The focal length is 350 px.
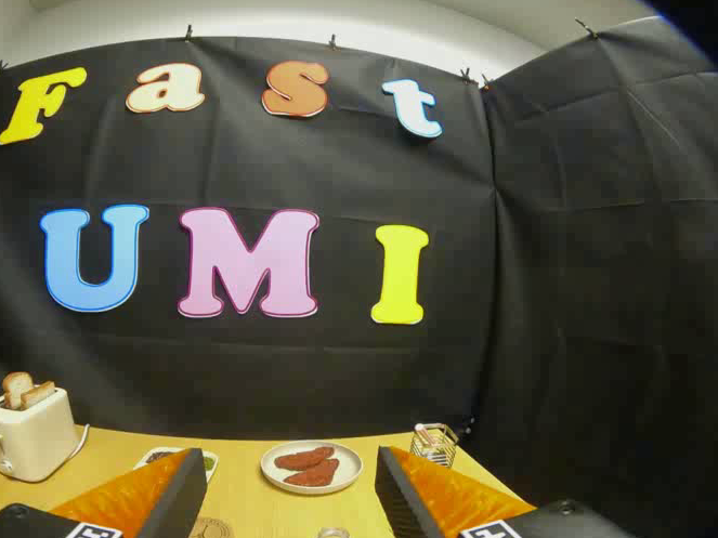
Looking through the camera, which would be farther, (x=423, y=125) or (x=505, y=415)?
(x=423, y=125)

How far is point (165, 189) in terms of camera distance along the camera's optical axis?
797 mm

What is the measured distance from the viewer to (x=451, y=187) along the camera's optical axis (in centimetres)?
106.2

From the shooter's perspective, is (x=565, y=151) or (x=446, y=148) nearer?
(x=565, y=151)

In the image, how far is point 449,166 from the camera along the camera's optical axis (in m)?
1.072

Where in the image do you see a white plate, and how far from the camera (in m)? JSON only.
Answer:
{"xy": [311, 468], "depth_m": 0.586}

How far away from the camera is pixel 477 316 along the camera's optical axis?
41.09 inches

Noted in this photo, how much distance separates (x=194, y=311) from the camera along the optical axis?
79.1 centimetres

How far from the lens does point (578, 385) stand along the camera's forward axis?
2.476 ft

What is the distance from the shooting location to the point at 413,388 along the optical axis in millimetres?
953

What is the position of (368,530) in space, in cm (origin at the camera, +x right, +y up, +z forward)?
(3.8, -44.9, 39.8)

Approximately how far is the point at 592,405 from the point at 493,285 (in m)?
0.528

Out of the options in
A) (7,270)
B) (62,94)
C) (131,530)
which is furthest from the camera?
(62,94)

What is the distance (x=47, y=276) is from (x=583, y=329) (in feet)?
4.672

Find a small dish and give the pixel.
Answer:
(157,456)

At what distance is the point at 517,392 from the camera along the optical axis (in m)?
0.936

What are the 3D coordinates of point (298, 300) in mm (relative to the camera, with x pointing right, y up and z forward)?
(-151, -89, 874)

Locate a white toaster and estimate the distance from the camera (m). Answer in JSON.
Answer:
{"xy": [26, 431], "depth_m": 0.329}

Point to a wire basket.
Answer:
[436,443]

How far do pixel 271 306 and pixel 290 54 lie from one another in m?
0.936

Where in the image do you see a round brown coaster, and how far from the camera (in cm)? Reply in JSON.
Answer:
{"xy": [209, 534], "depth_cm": 33.4}

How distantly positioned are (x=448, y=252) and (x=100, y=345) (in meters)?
1.008
